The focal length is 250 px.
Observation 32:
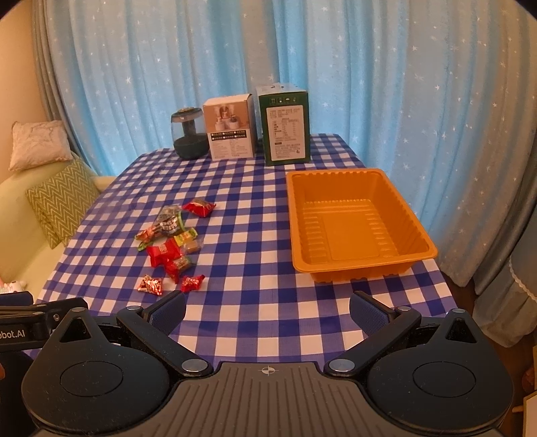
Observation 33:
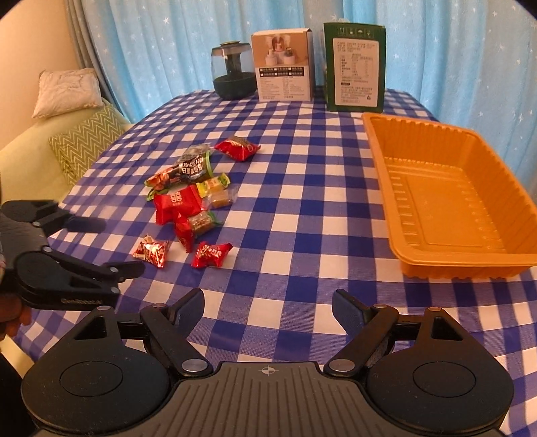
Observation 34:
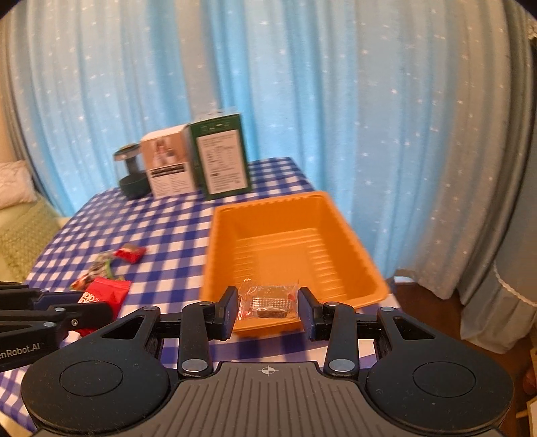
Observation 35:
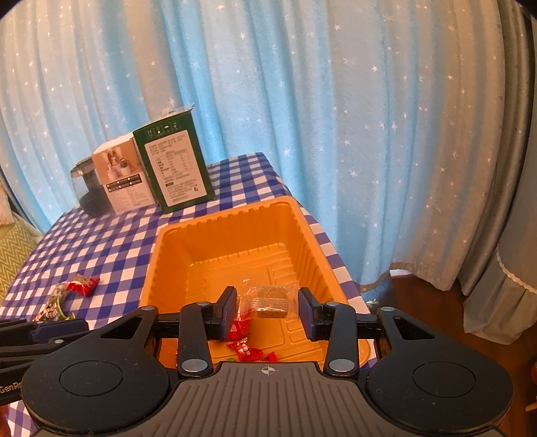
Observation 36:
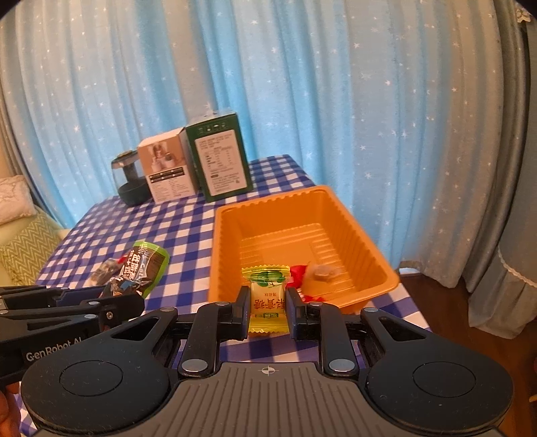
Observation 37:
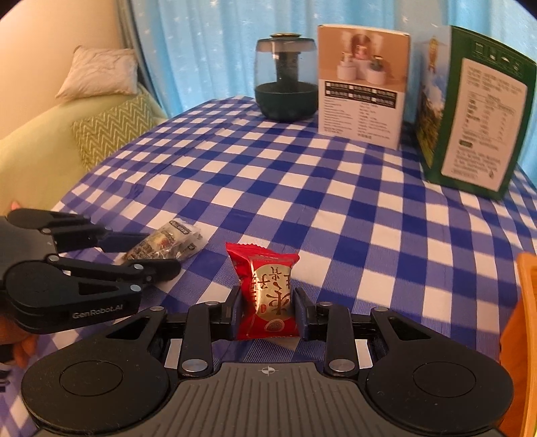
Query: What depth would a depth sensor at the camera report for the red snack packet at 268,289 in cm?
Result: 12.5 centimeters
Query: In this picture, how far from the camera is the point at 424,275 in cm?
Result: 17.9 centimeters
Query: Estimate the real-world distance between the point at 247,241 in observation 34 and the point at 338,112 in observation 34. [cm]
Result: 58.7 centimeters
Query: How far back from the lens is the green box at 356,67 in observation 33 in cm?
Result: 40.3 centimeters
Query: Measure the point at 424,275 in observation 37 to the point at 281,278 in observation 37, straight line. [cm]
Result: 13.4 centimeters
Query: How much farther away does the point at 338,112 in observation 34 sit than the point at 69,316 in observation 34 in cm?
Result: 65.4 centimeters
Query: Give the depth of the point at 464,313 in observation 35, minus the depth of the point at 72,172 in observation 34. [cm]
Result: -17.3 centimeters
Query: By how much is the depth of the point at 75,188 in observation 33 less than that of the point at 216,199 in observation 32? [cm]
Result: 16.2 centimeters
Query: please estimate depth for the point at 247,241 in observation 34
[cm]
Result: 47.1 centimeters
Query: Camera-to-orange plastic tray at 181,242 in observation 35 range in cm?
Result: 37.1 centimeters
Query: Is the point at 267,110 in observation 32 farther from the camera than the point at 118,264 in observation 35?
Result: yes
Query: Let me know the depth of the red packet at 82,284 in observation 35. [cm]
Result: 35.1 centimeters
